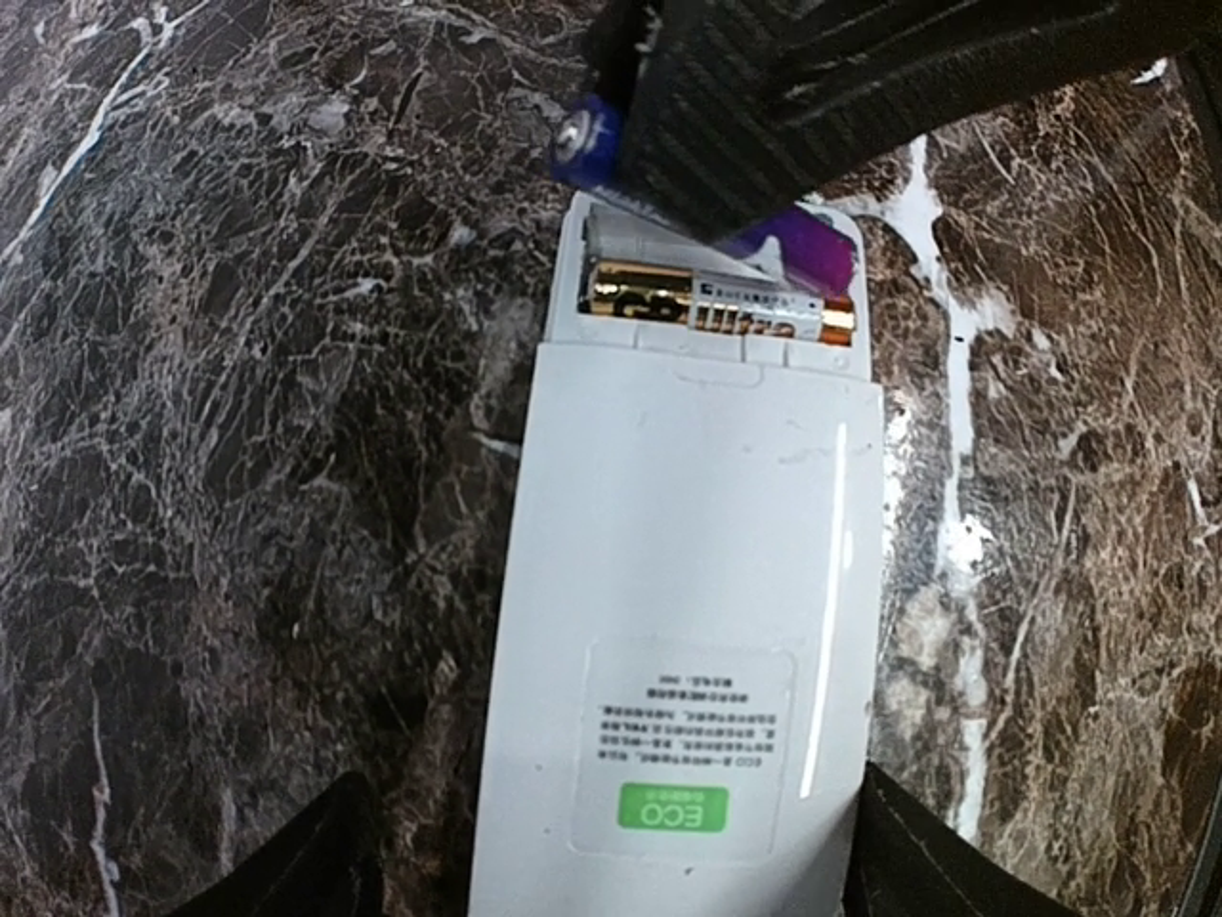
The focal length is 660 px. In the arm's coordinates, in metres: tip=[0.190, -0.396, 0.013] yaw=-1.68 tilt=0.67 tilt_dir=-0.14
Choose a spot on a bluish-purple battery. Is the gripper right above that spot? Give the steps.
Bluish-purple battery: pixel (816, 253)
Where the gripper would land: (610, 808)
Offset right in the picture ≈ 0.027 m
Offset up in the picture ≈ 0.074 m
Picture right, in the arm's axes = (cos(yaw), sin(yaw)) = (cos(-1.68), sin(-1.68)) = (-0.109, -0.994)
Picture up, in the arm's axes = (-sin(yaw), cos(yaw)) = (0.994, -0.109)
Move = offset right · picture right + offset up · picture up = 0.027 · (-0.109, -0.994) + 0.074 · (0.994, -0.109) = (0.071, -0.035) m
Goal = tip + move = (0.190, -0.396) + (0.071, -0.035) = (0.261, -0.431) m
Distance to move = √(0.071² + (-0.035)²) = 0.079 m
Lined up (within 0.02 m)? 0.079 ≥ 0.02, so no
